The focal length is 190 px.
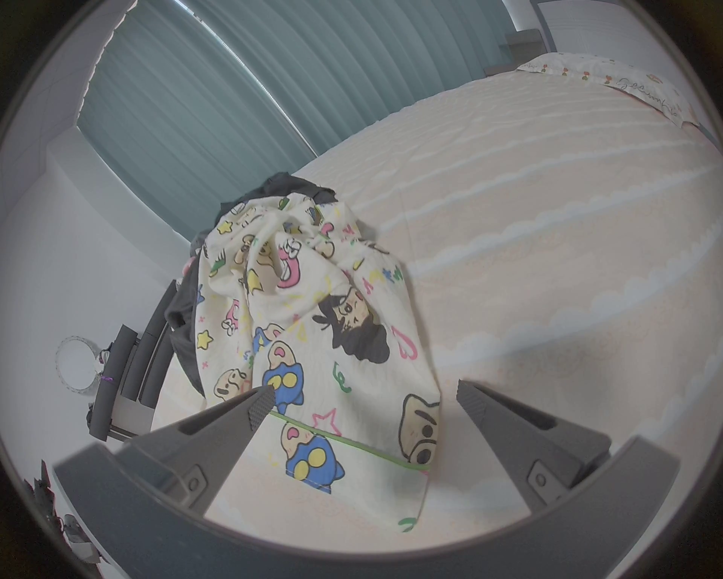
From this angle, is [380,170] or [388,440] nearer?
[388,440]

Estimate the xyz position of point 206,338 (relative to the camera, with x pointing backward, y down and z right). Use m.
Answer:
(-0.180, 0.054, -0.174)

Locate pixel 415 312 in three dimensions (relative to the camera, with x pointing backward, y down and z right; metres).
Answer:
(-0.132, 0.016, 0.038)

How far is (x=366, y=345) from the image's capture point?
12.8 cm

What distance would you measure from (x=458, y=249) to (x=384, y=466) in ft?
0.503

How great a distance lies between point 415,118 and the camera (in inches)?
18.66

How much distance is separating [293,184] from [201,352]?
0.336 metres

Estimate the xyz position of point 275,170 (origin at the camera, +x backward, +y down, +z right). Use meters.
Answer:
(-1.237, -0.889, -0.633)

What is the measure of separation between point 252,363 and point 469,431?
18.8cm

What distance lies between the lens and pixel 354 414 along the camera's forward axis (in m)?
0.112

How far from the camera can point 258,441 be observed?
0.134 metres

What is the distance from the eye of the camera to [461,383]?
87mm

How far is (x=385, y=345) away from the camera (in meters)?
0.125

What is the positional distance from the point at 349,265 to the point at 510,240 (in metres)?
0.119

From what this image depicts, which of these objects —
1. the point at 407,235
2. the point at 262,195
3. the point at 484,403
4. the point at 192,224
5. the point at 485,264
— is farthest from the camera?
the point at 192,224

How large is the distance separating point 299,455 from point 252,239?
21.7 cm

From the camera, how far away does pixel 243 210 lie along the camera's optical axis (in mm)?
225

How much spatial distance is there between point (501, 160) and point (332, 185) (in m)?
0.349

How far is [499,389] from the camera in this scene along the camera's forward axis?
7.9 centimetres

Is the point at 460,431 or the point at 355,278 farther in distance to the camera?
the point at 355,278

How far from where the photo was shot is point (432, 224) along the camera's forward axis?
171 millimetres

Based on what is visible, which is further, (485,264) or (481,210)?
(481,210)

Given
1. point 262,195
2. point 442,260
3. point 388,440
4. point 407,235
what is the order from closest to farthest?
point 388,440
point 442,260
point 407,235
point 262,195
